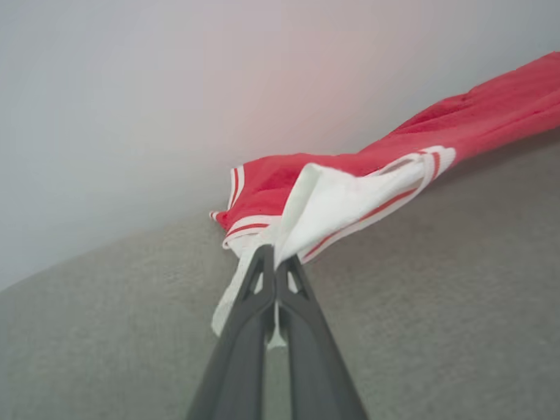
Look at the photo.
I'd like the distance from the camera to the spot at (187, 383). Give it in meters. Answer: 0.176
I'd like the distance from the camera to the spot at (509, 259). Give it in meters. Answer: 0.188
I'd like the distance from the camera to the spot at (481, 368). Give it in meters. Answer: 0.156
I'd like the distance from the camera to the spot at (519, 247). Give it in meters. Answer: 0.192
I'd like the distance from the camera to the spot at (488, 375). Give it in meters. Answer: 0.154
